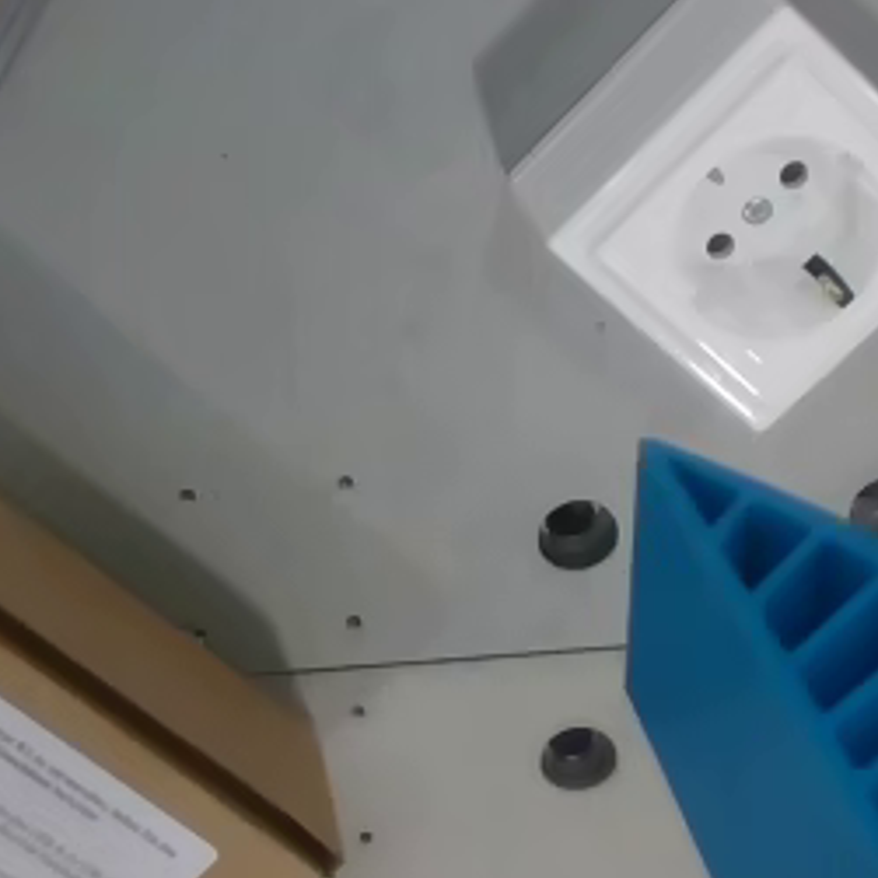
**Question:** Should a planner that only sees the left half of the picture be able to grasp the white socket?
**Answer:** No

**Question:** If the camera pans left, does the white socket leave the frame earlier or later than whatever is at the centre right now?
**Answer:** Earlier

